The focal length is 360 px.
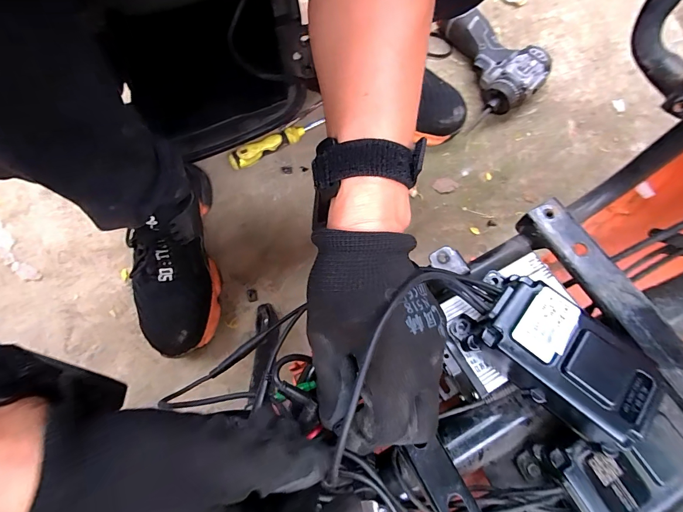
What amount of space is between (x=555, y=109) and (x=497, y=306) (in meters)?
0.508

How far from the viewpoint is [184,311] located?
0.433 metres

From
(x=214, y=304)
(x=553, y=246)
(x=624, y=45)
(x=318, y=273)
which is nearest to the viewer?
(x=318, y=273)

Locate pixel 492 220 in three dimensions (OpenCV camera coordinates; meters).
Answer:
(0.223, -0.052, 0.535)

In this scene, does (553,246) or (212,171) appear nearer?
(553,246)

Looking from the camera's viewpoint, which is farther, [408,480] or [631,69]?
[631,69]

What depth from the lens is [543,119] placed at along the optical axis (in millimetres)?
582

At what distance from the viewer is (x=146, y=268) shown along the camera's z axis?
0.443 m

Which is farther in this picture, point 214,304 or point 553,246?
point 214,304

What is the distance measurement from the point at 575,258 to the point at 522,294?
2.95 inches

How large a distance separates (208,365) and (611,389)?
0.452m

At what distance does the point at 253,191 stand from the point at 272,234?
7.5cm

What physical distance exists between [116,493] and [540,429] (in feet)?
0.850

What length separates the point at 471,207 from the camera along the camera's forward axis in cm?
54.3

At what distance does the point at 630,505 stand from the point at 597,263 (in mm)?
155

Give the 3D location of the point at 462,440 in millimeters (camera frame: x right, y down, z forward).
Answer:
(84, 128, 252)

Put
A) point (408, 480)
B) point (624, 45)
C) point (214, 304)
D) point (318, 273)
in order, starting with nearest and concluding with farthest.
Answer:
point (318, 273)
point (408, 480)
point (214, 304)
point (624, 45)

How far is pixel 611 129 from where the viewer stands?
569mm

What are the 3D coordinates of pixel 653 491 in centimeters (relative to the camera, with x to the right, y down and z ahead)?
(19.3, 14.6, 22.5)

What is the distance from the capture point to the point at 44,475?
12.4 centimetres

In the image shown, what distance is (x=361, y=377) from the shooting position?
0.556ft

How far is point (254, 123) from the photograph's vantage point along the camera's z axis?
1.828ft
